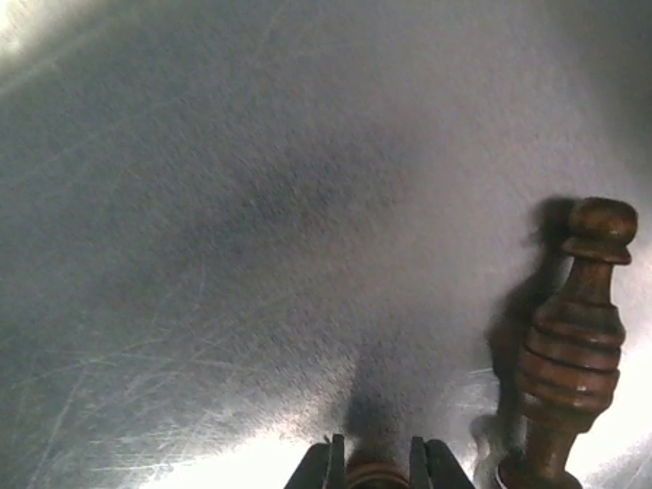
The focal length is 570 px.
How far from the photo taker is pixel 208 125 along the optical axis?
9.9 centimetres

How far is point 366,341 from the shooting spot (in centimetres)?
10.2

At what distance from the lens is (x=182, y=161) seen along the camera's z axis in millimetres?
100

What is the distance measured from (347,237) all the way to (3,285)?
2.39 inches

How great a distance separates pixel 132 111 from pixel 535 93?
0.226 ft

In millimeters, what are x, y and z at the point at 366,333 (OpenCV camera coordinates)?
(7, 16, 102)

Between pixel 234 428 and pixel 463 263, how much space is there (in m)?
0.05

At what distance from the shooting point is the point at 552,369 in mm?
90

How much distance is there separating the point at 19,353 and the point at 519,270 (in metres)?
0.09

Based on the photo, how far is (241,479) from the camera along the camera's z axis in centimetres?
10.5

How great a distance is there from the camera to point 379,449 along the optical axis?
104 mm

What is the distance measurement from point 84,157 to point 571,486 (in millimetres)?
100

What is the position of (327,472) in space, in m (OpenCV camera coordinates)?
(0.000, 0.032, 0.078)

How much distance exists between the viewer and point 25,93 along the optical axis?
0.10 m

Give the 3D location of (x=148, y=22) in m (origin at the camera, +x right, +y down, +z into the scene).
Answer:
(-0.029, -0.037, 0.098)

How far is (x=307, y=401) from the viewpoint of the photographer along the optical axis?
0.339ft

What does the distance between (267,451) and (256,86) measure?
0.07m

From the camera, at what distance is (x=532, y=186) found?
99 mm
